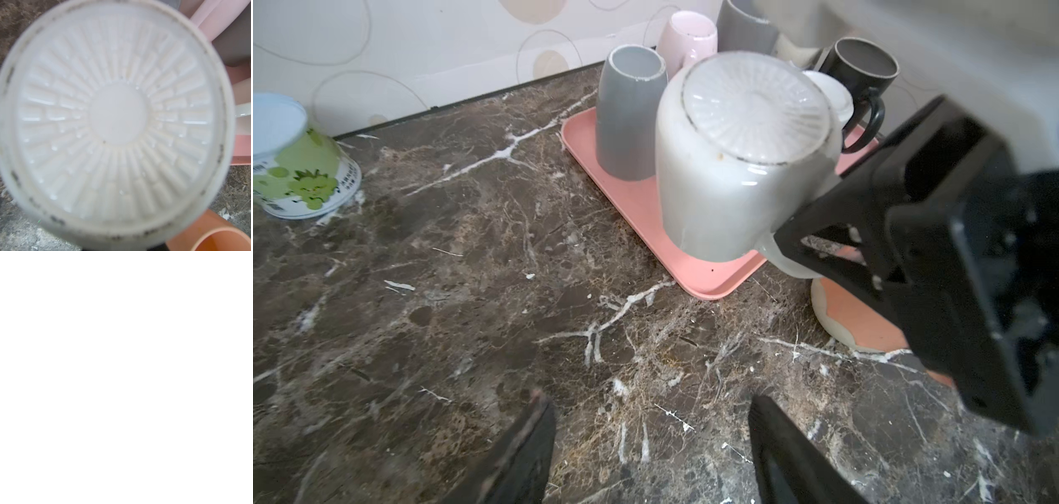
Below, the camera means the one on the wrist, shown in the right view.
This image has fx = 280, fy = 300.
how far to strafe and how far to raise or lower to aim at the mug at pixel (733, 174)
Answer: 3.6 cm to the right, then 6.0 cm up
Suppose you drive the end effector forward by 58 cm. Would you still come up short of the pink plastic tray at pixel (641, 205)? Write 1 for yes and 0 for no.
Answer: 0
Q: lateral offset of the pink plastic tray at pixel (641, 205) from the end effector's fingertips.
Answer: 0.9 cm to the left
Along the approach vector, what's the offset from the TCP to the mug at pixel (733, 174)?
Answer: 6.2 cm
